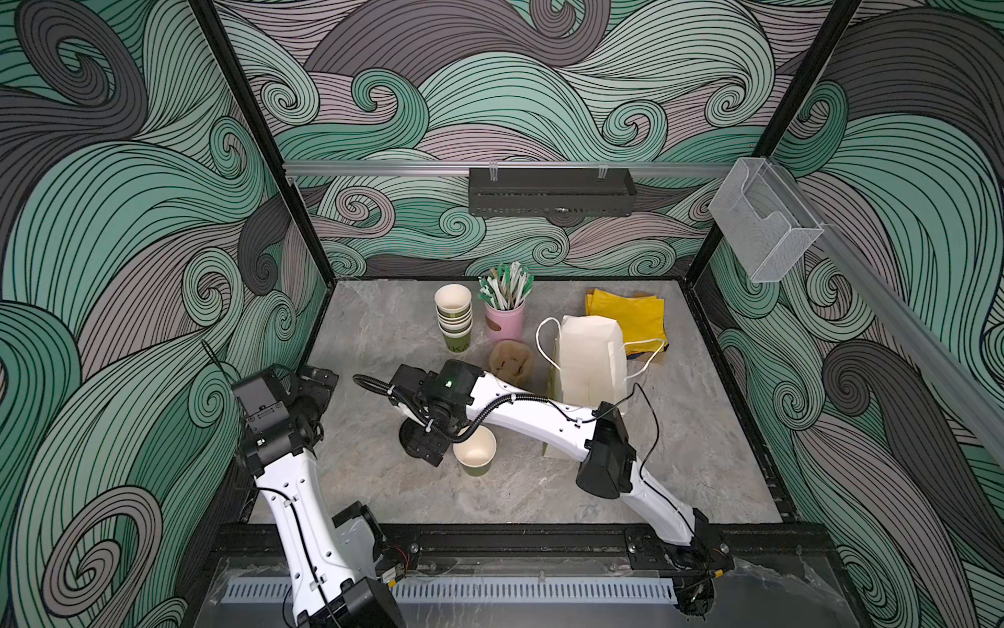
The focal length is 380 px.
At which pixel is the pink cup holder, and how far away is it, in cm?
(500, 325), 99.5 cm
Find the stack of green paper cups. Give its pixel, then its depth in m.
(453, 302), 0.968 m
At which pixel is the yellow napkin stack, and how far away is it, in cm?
(642, 320), 106.6 cm
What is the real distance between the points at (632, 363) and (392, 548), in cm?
71.5
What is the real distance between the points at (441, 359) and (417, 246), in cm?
38.3
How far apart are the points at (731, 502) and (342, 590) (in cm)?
79.4
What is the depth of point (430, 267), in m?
1.235
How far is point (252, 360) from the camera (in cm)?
88.7
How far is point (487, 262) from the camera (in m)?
1.220
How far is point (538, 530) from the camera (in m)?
0.781
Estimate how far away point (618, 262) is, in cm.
124.1
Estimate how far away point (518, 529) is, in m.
0.784
